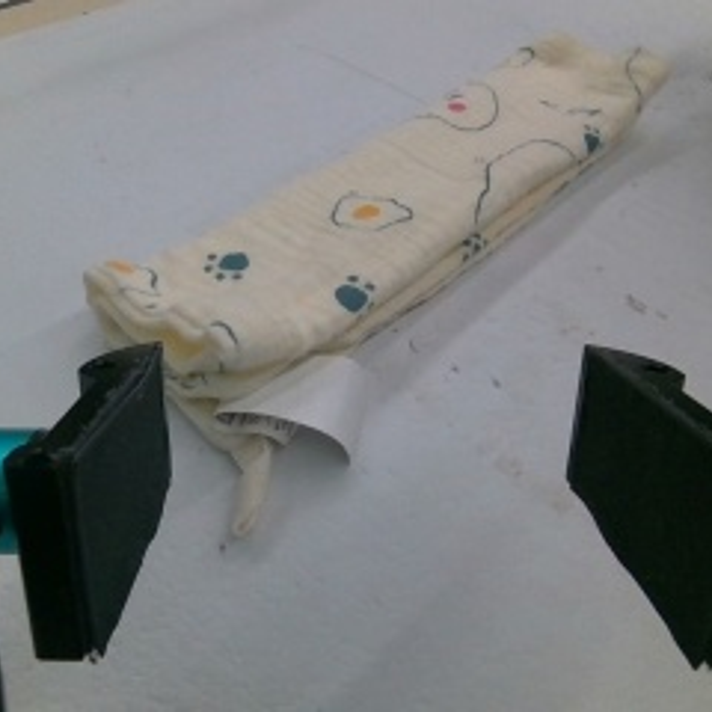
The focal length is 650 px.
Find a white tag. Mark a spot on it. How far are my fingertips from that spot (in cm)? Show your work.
Where the fingertips would meet: at (363, 398), depth ≈ 11.4 cm
White tag: at (315, 396), depth ≈ 18.7 cm
Forward = object depth - fingertip depth = 18.7 - 11.4 = 7.3 cm
Right of the fingertips ≈ -0.8 cm
Down from the fingertips ≈ 0.4 cm
Total distance = √(forward² + right² + down²) = √(7.3² + (-0.8)² + 0.4²) = 7.4 cm
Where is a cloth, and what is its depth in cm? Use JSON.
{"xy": [262, 298], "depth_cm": 19.5}
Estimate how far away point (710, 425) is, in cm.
7.8
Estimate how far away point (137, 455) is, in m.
0.088
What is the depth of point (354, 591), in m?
0.168
